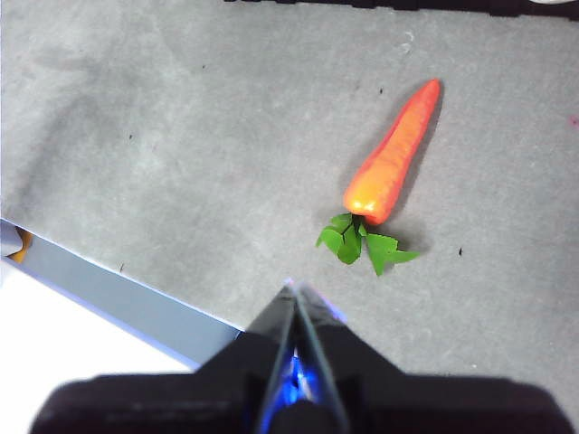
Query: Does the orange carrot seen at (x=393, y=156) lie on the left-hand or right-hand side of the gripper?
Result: right
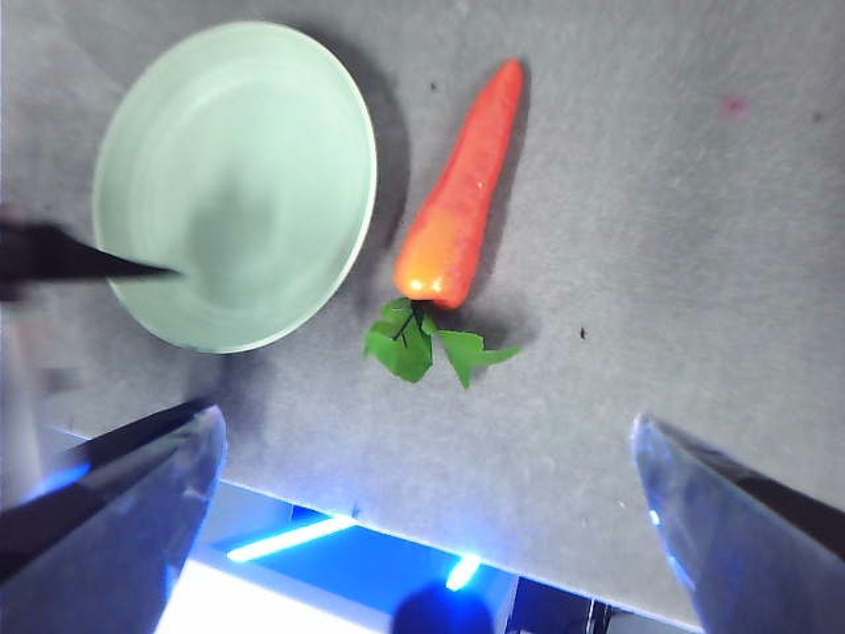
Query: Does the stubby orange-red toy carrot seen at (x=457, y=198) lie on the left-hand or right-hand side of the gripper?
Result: right
